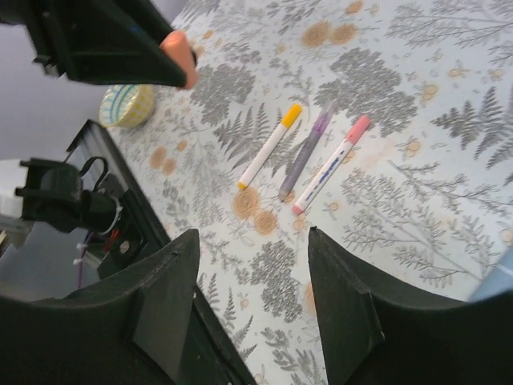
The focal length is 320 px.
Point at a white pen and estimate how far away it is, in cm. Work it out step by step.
Position in the image: (358, 128)
Edges: (295, 212), (367, 117)
Span in the image = √((367 − 295)² + (212 − 117)²) = 119 px
True span ≈ 12.2 cm
Depth = focal length × true span ÷ span in the image = 320 × 12.2 ÷ 119 = 32.8 cm
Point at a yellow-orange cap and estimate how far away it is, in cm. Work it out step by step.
Position in the image: (287, 120)
Edges: (284, 125), (299, 105)
Span in the image = √((299 − 284)² + (125 − 105)²) = 25 px
True span ≈ 3.0 cm
Depth = focal length × true span ÷ span in the image = 320 × 3.0 ÷ 25 = 38.4 cm
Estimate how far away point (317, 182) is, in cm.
32.7
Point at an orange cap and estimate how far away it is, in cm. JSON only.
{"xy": [175, 46], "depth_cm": 23.7}
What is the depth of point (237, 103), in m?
0.452
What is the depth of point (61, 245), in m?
0.615
